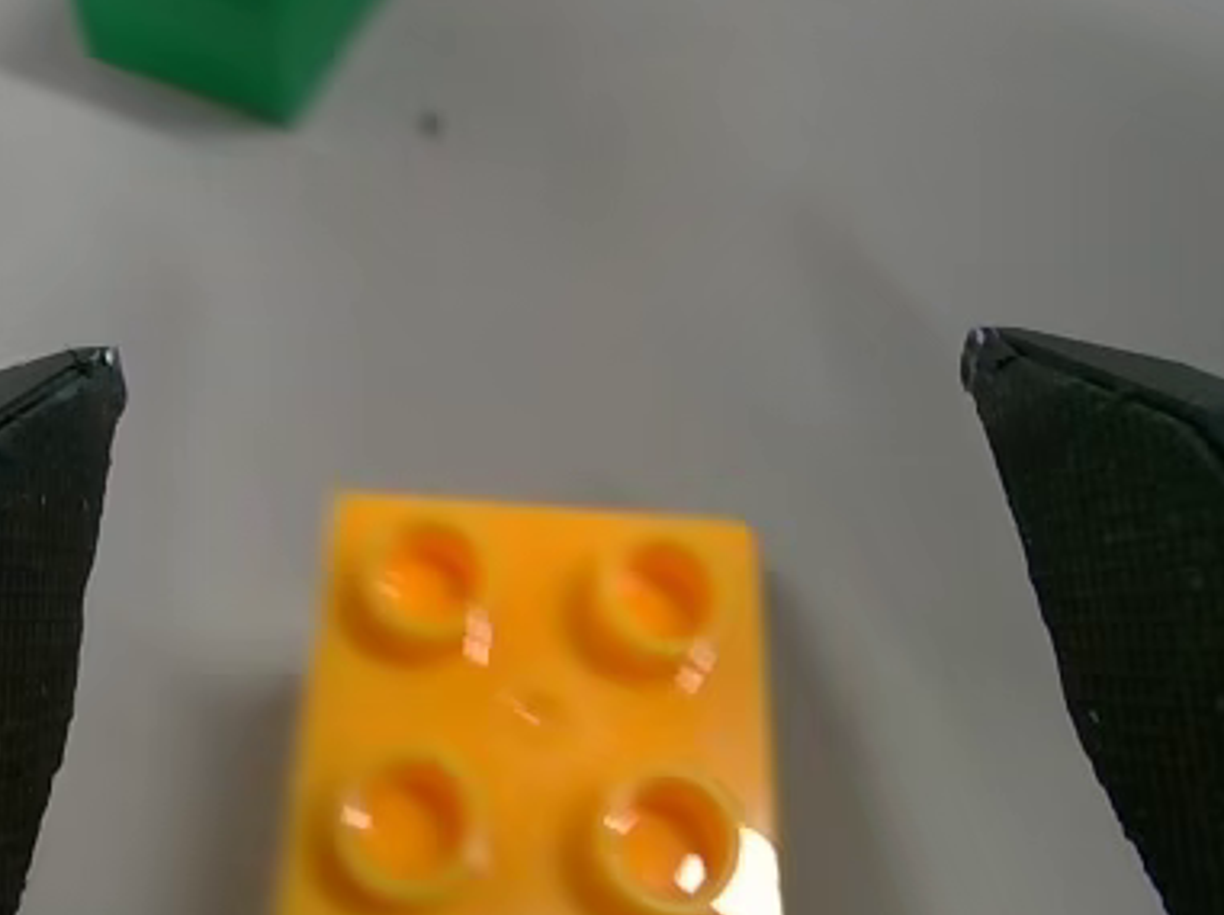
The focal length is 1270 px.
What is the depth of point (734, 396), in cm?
13.6
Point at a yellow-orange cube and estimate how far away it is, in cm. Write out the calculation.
Position in the image: (544, 765)
Opposite edges: (293, 754), (774, 785)
Apparent span = √((774 - 293)² + (785 - 754)²) = 482 px
Actual span ≈ 3.4 cm
Depth = focal length · actual span / apparent span = 1270 · 3.4 / 482 = 9.0 cm
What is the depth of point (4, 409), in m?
0.08
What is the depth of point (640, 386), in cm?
13.8
